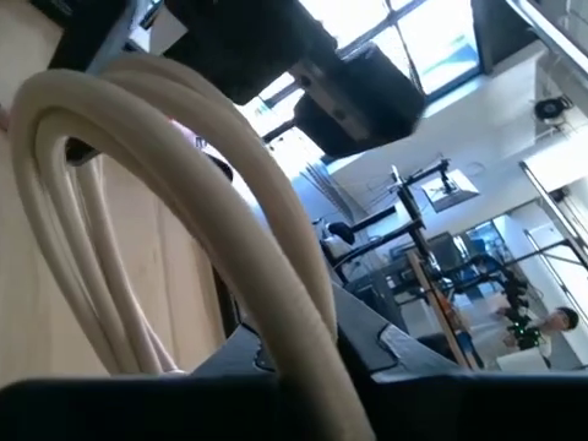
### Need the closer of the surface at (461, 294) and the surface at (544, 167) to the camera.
Pretty sure it's the surface at (461, 294).

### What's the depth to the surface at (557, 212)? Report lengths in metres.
Around 4.29 m.

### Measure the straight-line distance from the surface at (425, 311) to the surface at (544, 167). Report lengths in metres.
It's about 2.48 m.

